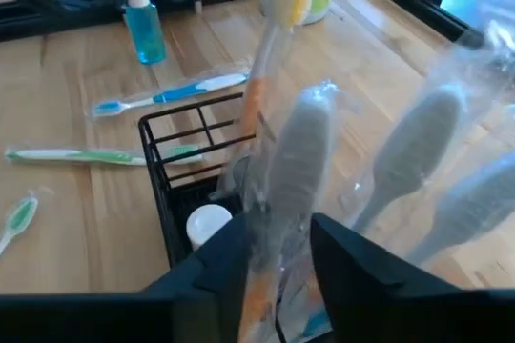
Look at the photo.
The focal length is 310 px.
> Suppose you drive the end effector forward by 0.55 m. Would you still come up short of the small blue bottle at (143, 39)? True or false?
False.
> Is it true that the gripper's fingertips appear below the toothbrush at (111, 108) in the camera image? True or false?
True.
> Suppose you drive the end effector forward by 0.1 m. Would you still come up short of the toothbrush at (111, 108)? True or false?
True.
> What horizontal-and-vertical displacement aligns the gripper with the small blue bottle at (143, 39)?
0.145 m to the left / 0.074 m up.
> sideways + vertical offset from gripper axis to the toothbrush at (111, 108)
0.163 m to the left / 0.003 m up.
